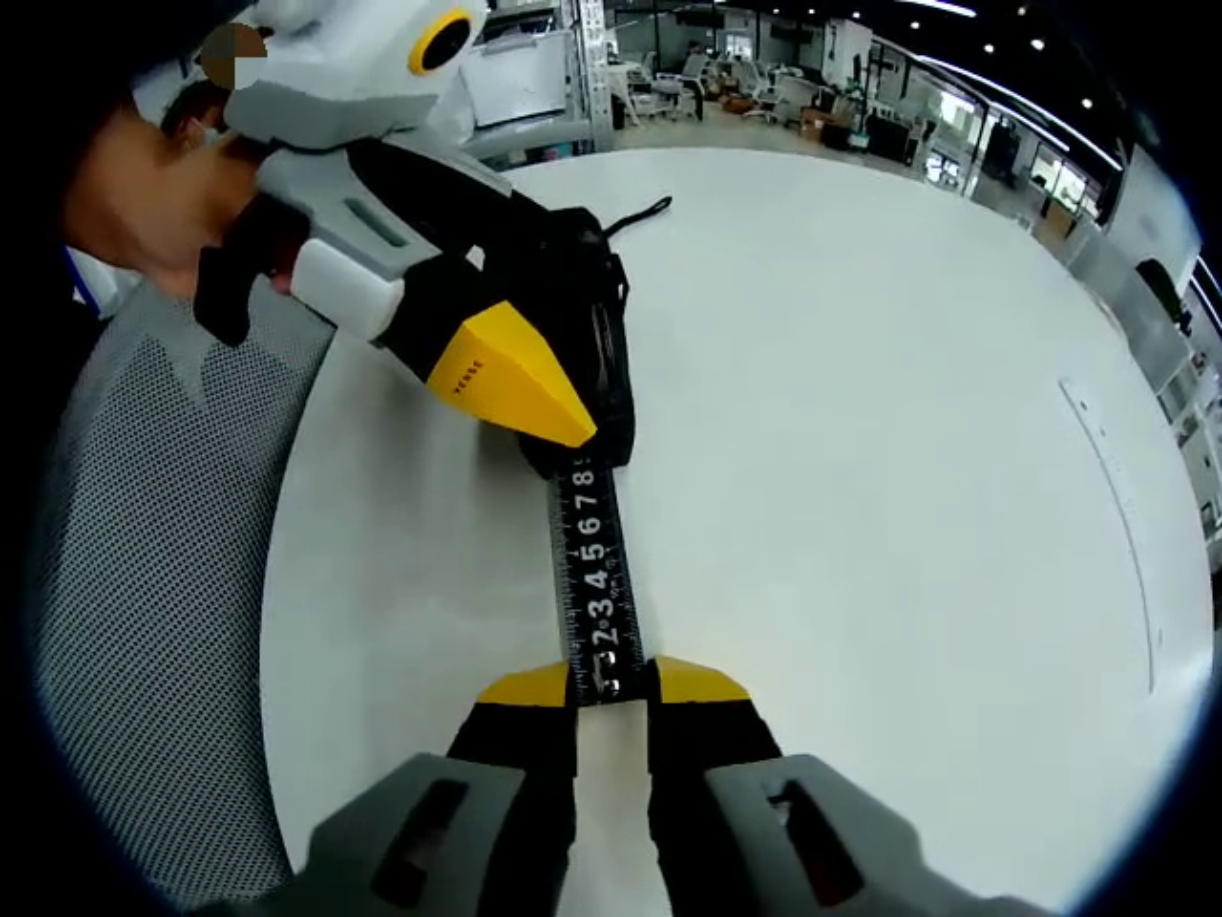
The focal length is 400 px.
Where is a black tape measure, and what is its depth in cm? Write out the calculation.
Location: (587, 535)
Opposite edges: (556, 586), (630, 576)
Size in the image = √((630 − 556)² + (586 − 576)²) = 75 px
Physical size ≈ 2.4 cm
Depth = focal length × physical size / size in the image = 400 × 2.4 / 75 = 12.8 cm
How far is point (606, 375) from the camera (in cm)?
12.9
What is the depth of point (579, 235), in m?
0.110
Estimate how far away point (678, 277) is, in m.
0.226
